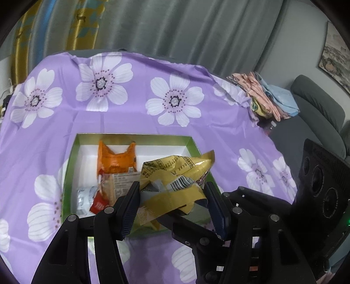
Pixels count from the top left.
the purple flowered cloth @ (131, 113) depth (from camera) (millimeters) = 454
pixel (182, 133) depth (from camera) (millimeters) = 446
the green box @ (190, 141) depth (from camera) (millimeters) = 329
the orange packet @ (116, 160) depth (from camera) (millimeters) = 239
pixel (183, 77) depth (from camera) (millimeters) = 488
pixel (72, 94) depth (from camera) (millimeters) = 354
